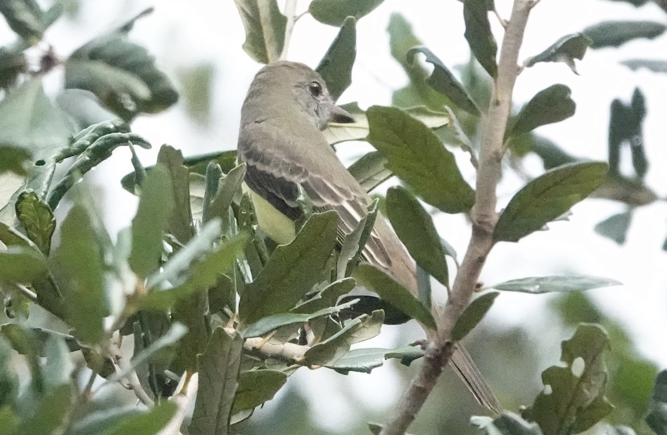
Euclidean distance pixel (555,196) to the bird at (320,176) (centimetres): 24.4
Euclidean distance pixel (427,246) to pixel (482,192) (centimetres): 1.8
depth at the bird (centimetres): 54.1
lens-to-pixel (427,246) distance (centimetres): 31.2
